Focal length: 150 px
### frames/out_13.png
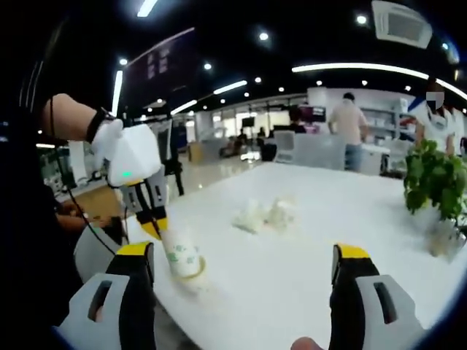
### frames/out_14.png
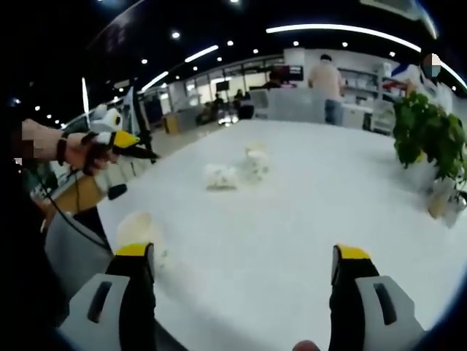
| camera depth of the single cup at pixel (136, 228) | 193mm. |
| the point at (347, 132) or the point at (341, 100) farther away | The point at (341, 100). |
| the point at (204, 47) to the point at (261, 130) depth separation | 2363mm. |
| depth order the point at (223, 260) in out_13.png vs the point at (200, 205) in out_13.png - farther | The point at (200, 205) in out_13.png. |
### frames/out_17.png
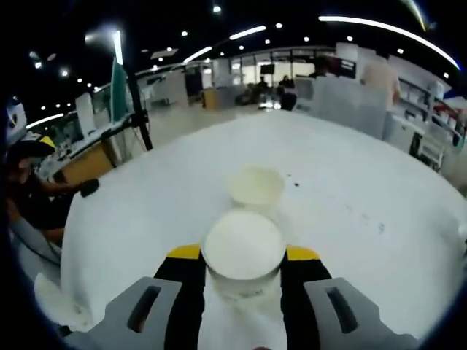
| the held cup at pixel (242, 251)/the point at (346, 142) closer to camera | The held cup at pixel (242, 251). |
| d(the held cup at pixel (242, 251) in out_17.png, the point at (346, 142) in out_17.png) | 583mm. |
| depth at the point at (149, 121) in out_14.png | 4894mm. |
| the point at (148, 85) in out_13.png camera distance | 600mm. |
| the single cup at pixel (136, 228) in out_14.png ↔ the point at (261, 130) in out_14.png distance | 846mm. |
